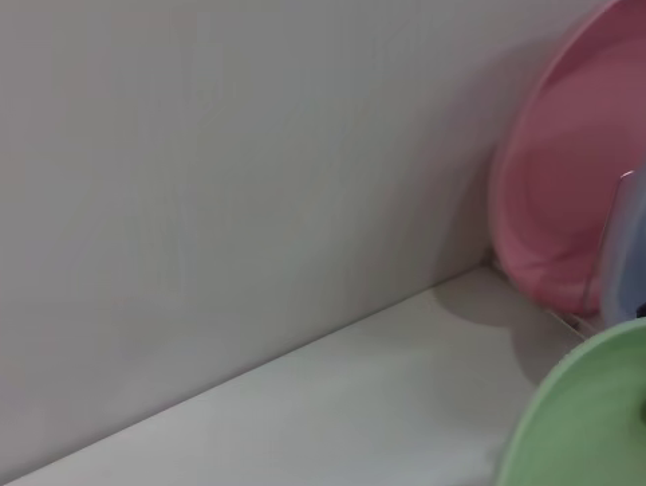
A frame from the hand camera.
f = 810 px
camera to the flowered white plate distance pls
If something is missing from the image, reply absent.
absent
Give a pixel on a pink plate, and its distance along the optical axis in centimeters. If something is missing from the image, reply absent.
(585, 155), 48.0 centimetres
